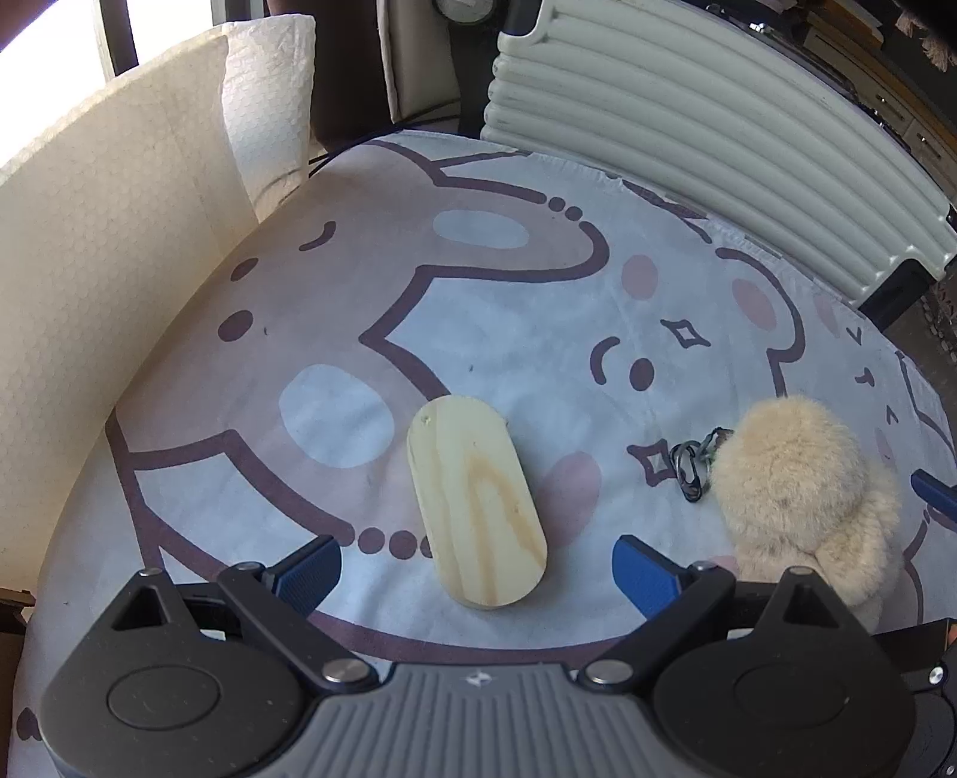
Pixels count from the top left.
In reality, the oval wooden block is 4 cm wide.
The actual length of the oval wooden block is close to 9 cm.
